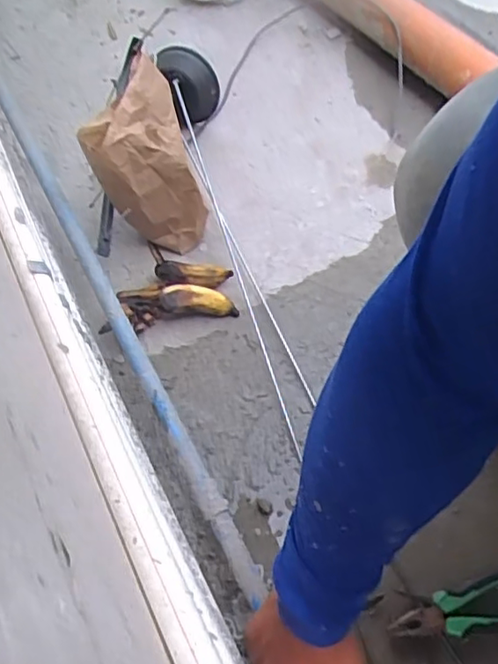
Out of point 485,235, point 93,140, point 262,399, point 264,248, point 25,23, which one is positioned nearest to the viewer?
point 485,235

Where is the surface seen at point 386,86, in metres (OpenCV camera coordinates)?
(0.218, -0.389, 0.970)

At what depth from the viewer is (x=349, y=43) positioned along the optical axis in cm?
101.9

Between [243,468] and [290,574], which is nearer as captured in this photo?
[290,574]

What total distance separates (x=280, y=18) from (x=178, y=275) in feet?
1.810

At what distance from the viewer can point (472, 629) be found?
573 millimetres

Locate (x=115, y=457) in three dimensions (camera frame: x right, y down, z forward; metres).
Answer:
(-0.091, 0.085, 0.411)

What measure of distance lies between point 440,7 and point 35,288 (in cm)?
89.1

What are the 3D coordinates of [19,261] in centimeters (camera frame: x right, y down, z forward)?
(-18.9, -5.8, 49.8)

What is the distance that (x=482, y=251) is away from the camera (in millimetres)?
257

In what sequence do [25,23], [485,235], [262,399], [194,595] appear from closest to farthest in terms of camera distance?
1. [485,235]
2. [194,595]
3. [262,399]
4. [25,23]

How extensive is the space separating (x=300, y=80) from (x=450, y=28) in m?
0.268

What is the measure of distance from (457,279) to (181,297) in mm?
504

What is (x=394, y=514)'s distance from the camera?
0.372m

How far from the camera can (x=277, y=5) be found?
40.71 inches

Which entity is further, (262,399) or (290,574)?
(262,399)

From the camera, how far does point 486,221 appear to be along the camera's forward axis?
253 millimetres

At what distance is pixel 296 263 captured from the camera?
0.810 m

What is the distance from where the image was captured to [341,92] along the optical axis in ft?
3.170

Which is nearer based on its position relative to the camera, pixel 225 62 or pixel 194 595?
pixel 194 595

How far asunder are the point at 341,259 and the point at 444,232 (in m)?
0.538

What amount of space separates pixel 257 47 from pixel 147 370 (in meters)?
0.659

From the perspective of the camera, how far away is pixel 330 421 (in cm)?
35.5
